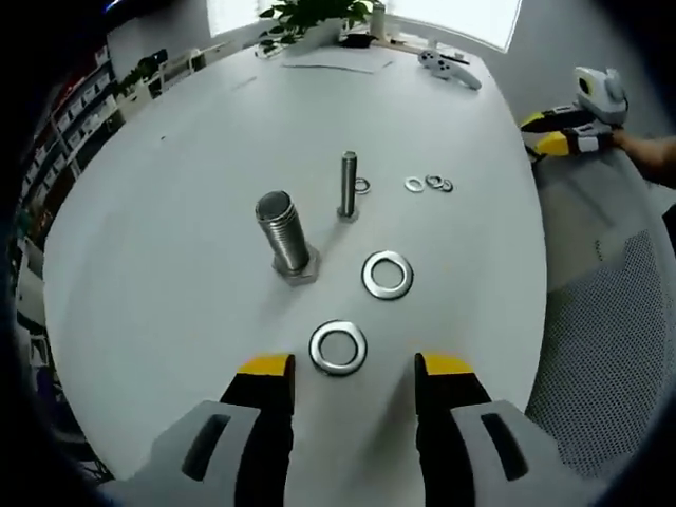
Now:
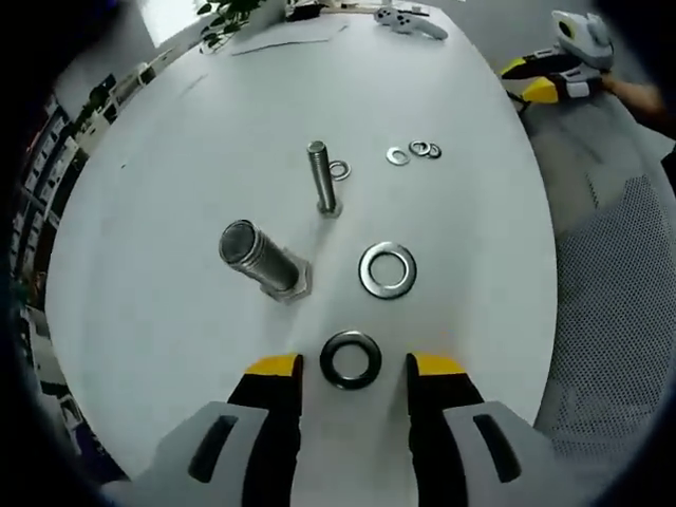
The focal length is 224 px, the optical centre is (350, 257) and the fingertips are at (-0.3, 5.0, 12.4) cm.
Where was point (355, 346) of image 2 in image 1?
[344, 336]
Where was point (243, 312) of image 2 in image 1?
[249, 285]
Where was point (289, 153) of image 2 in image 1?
[318, 164]
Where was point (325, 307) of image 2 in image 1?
[326, 296]
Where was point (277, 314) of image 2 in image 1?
[280, 293]
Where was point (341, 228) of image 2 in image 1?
[354, 233]
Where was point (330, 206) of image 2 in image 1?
[348, 211]
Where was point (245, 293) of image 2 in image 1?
[254, 270]
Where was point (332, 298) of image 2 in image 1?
[334, 289]
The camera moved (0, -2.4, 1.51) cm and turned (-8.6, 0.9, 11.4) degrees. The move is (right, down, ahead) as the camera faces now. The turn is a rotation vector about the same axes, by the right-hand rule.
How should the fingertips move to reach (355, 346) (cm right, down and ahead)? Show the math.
In image 1: (344, 336)
Lens distortion: small
With the camera's turn undone = (344, 336) rotated by (8.6, -0.9, -11.4) degrees = (353, 300)
Parallax in y = 300 - 346 = -46 px
Pixels from centre = 300 - 257 = 43 px
Depth = (focal length * move down - pixels from centre * move ahead) / parallax = (224 * (-2.4) - 43 * 1.51) / (-46) = (-537.6 - 64.93) / (-46) = -602.53 / (-46) = 13.1 cm
Right of the camera ≈ 0.3 cm
Down from the camera ≈ 5.5 cm
Offset = (right, down, depth) - fingertips = (0.3, 5.5, 13.1) - (-0.3, 5.0, 12.4) = (0.6, 0.5, 0.7) cm
Between the fingers? maybe
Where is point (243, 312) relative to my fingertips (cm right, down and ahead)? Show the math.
In image 1: (249, 285)
Lens distortion: small
With the camera's turn undone = (249, 285) rotated by (8.6, -0.9, -11.4) degrees = (250, 271)
Parallax in y = 271 - 312 = -41 px
Pixels from centre = 271 - 257 = 14 px
Depth = (focal length * move down - pixels from centre * move ahead) / parallax = (224 * (-2.4) - 14 * 1.51) / (-41) = (-537.6 - 21.14) / (-41) = -558.74 / (-41) = 13.6 cm
Right of the camera ≈ -7.3 cm
Down from the camera ≈ 3.7 cm
Offset = (right, down, depth) - fingertips = (-7.3, 3.7, 13.6) - (-0.3, 5.0, 12.4) = (-7.0, -1.3, 1.2) cm
Between the fingers? no
